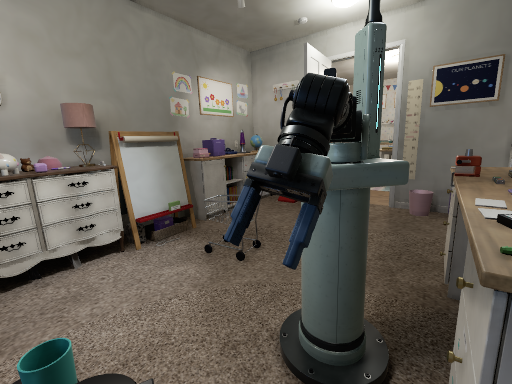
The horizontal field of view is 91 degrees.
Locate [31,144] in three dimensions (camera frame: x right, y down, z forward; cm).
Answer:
(-185.2, -39.2, 207.8)

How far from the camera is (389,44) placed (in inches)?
122.06

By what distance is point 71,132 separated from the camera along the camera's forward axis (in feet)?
7.53

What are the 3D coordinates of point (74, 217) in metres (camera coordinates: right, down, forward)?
(-1.422, 0.200, 1.973)

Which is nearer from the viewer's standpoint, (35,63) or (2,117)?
(2,117)

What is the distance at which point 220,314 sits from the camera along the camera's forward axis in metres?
1.44

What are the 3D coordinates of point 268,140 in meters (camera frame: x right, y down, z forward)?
(0.217, -0.896, 4.379)

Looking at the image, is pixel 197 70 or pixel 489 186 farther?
pixel 197 70

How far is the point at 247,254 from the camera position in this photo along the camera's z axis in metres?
2.18

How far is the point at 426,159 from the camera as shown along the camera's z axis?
10.198ft

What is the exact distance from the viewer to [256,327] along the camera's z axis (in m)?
1.33

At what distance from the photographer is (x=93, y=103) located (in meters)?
2.42

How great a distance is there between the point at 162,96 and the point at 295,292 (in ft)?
8.68

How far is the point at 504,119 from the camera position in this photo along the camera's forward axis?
2.65 meters

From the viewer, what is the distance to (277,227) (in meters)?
2.83

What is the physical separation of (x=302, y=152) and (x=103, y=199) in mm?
2288

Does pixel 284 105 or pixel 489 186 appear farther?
pixel 489 186

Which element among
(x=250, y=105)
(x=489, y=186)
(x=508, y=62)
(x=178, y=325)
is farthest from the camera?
(x=250, y=105)

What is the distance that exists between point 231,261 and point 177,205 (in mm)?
960

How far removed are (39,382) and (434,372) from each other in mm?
1326

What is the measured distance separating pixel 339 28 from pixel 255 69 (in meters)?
1.44

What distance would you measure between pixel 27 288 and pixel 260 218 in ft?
7.25

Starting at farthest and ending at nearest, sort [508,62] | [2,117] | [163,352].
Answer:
[508,62] > [2,117] > [163,352]
